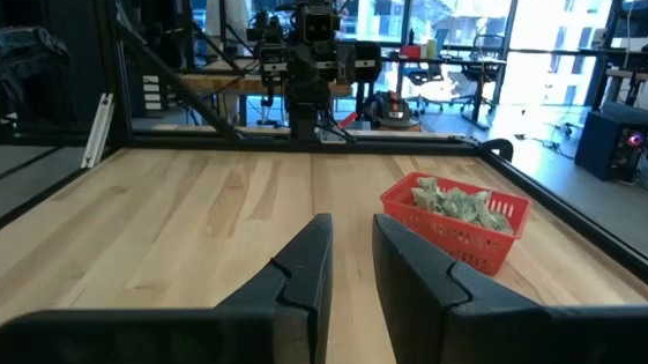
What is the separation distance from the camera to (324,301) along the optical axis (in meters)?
0.077

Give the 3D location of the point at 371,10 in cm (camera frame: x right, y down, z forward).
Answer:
(55.0, -199.0, 430.8)

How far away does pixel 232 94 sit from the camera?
1.804 meters

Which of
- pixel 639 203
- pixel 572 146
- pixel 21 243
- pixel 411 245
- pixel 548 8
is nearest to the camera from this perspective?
pixel 411 245

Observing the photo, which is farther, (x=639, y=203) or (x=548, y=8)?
(x=548, y=8)

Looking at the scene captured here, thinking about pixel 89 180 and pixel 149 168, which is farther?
pixel 149 168

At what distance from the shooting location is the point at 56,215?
0.480 metres

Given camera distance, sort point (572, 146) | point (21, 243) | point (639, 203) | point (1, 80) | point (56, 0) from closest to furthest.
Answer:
point (21, 243)
point (1, 80)
point (56, 0)
point (639, 203)
point (572, 146)

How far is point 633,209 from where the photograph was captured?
2.538m

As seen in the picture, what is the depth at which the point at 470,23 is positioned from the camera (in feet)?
14.049

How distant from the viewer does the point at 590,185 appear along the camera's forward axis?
9.647 ft

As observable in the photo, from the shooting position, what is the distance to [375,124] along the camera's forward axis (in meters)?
2.650

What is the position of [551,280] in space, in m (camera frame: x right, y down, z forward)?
(0.239, 0.103, 0.394)

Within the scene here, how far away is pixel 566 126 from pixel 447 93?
1.282m

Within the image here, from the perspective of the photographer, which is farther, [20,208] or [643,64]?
[643,64]

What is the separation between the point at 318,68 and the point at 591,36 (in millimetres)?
5008

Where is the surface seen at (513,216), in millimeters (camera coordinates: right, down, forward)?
(229, 42, 454)

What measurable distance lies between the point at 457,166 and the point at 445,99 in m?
3.949

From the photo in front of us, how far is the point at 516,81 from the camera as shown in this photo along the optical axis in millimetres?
4425

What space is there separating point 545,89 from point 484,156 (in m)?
4.467

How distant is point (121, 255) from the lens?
40.6cm

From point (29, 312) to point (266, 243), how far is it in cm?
22.4

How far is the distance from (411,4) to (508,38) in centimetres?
120.8
